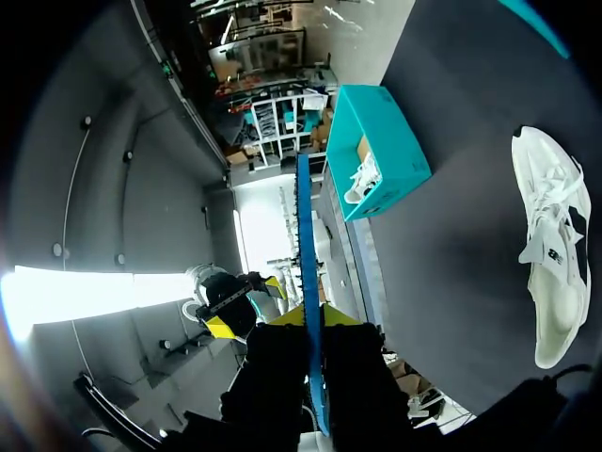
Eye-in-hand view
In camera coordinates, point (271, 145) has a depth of 428.7 cm.
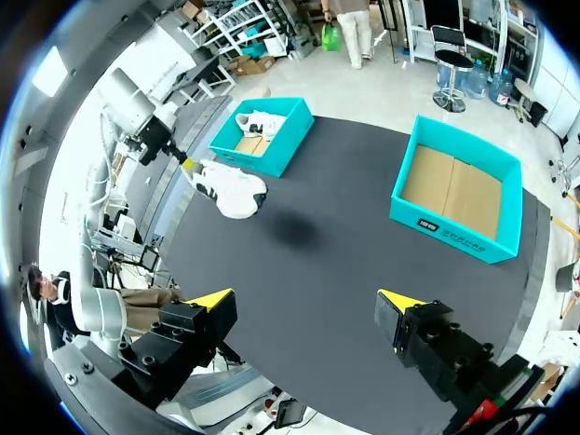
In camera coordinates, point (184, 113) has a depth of 160.9 cm.
